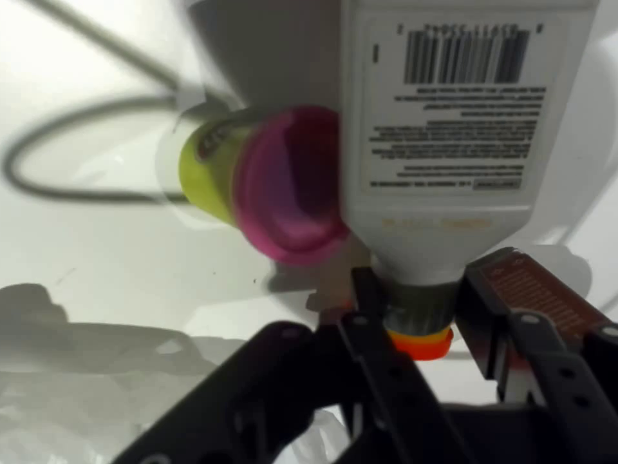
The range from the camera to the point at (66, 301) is 21.6 cm.
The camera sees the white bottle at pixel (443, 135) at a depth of 11.4 cm.
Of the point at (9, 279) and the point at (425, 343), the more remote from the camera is the point at (9, 279).
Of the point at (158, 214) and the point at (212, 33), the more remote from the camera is the point at (158, 214).
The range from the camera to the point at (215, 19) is 17.7 cm.
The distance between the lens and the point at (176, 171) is 19.9 cm.
